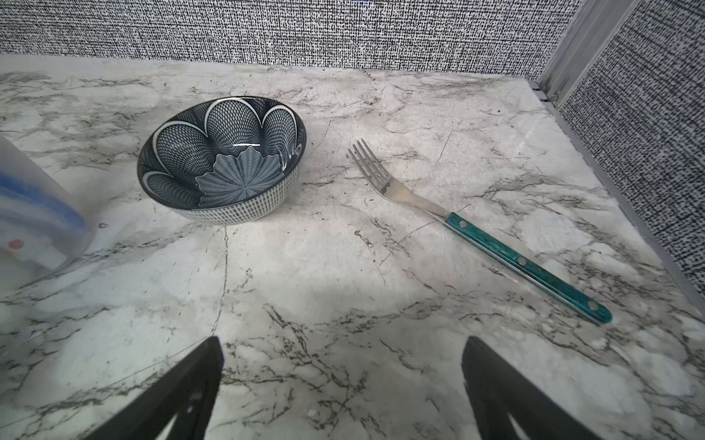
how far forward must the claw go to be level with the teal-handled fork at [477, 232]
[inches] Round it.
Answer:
4
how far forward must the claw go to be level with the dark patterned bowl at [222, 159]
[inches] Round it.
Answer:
6
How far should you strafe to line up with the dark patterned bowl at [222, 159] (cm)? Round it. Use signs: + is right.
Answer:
-11
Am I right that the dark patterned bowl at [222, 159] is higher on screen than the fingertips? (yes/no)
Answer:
Yes.
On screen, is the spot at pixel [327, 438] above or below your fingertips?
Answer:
Below.
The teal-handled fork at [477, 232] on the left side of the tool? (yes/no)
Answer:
No.
